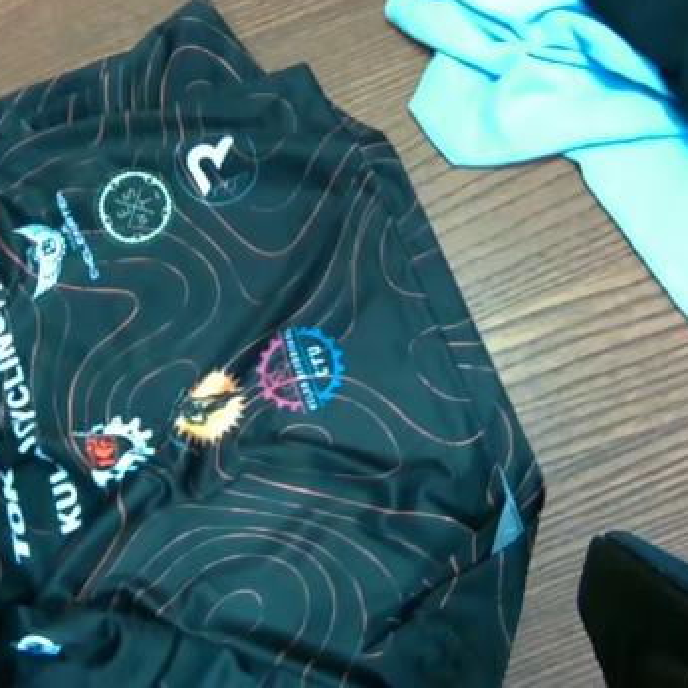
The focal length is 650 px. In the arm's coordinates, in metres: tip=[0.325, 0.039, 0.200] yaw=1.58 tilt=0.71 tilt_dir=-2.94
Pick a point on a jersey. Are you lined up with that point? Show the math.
Jersey: at (100, 304)
Where the gripper would land if lowered straight down: (357, 522)
Gap right in the image ≈ -0.134 m
Gap up in the image ≈ 0.111 m
Image right, in the arm's axes = (cos(yaw), sin(yaw)) = (cos(1.58), sin(1.58)) = (-0.009, 1.000)
Image up, in the arm's axes = (-sin(yaw), cos(yaw)) = (-1.000, -0.009)
Move = gap right × image right + gap up × image up = -0.134 × (-0.009, 1.000) + 0.111 × (-1.000, -0.009) = (-0.110, -0.135) m
Goal = tip + move = (0.325, 0.039) + (-0.110, -0.135) = (0.215, -0.096) m
Length of the move = √((-0.110)² + (-0.135)²) = 0.174 m
Lined up (within 0.02 m)? 0.174 ≥ 0.02, so no
